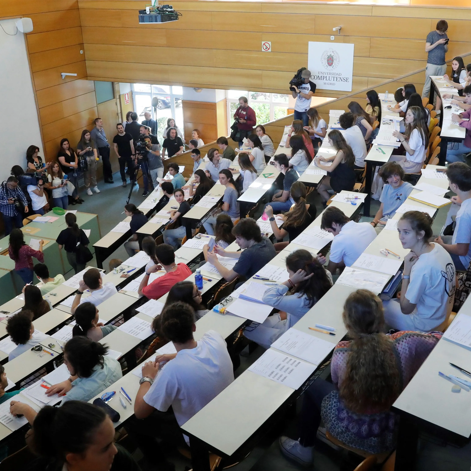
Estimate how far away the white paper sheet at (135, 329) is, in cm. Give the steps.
Edge pixels: (125, 321), (152, 334)
Physical size ≈ 24.3 cm
Size in pixels = √((152 − 125)² + (334 − 321)²) = 30 px
Focal length ≈ 530 px
Depth = focal length × physical size / size in pixels = 530 × 24.3 / 30 = 429.3 cm
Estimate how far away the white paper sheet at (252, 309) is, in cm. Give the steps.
Edge pixels: (231, 303), (268, 315)
Physical size ≈ 28.9 cm
Size in pixels = √((268 − 231)² + (315 − 303)²) = 39 px
Depth = focal length × physical size / size in pixels = 530 × 28.9 / 39 = 392.7 cm
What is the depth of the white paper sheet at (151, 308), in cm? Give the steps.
Edge pixels: (140, 305), (160, 313)
Physical size ≈ 18.7 cm
Size in pixels = √((160 − 140)² + (313 − 305)²) = 22 px
Depth = focal length × physical size / size in pixels = 530 × 18.7 / 22 = 450.5 cm
